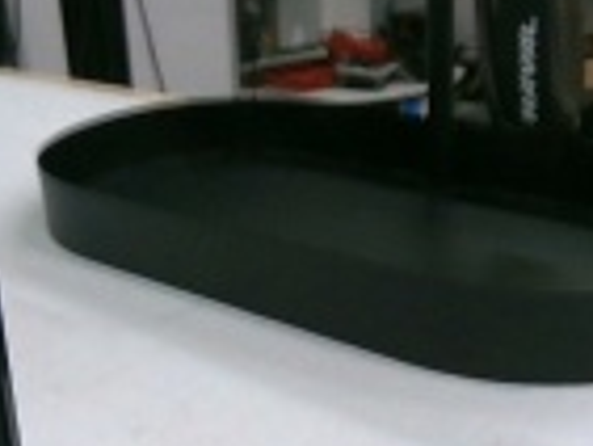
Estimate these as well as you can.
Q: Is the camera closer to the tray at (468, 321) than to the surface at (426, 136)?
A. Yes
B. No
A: A. Yes
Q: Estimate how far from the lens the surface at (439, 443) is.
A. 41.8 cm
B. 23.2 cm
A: B. 23.2 cm
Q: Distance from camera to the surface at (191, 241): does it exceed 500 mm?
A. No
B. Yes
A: A. No
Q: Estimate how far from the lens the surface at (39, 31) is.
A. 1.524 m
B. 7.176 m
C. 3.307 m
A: A. 1.524 m
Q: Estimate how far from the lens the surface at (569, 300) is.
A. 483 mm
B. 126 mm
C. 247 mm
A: C. 247 mm
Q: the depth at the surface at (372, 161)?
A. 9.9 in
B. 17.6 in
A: B. 17.6 in
